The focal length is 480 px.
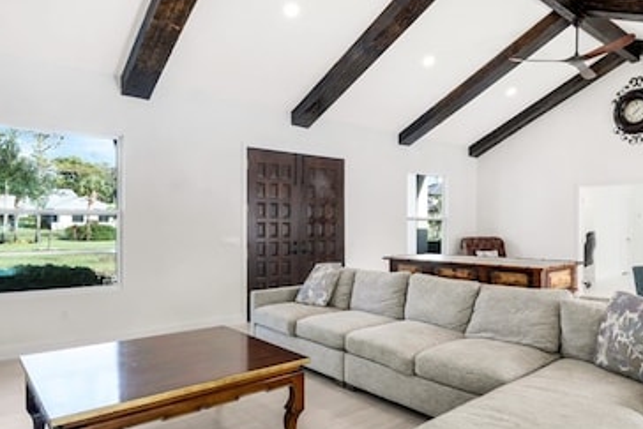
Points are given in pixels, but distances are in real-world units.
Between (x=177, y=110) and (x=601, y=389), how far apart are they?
207 inches

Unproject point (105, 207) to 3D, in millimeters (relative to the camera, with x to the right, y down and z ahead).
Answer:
(-2217, -57, 5588)

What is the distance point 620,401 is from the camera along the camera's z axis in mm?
1963

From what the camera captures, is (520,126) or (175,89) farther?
(520,126)

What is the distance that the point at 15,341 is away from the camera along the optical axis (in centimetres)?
510

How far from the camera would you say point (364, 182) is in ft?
24.6

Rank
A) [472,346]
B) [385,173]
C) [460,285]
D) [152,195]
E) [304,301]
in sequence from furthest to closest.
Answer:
[385,173] > [152,195] > [304,301] > [460,285] > [472,346]

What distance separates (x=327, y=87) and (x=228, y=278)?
2683 millimetres

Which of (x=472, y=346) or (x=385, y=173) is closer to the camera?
(x=472, y=346)

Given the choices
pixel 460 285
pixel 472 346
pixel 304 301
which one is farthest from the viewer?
pixel 304 301

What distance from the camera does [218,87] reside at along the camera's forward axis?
19.7ft

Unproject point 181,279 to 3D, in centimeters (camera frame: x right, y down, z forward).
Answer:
(-156, 78, 590)

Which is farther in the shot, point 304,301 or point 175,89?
point 175,89

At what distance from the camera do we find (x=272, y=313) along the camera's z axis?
445 centimetres

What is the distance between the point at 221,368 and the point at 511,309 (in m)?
1.89

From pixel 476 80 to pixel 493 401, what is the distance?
18.1ft

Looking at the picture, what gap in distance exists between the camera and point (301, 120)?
668 centimetres

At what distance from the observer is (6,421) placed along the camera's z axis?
3.52m

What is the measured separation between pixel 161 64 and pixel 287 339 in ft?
9.86

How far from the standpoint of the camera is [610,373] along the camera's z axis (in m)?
2.34

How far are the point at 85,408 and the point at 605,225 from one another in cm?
972

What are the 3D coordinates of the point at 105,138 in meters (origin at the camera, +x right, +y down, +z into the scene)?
(-2.21, -0.79, 5.61)

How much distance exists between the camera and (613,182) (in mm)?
6846
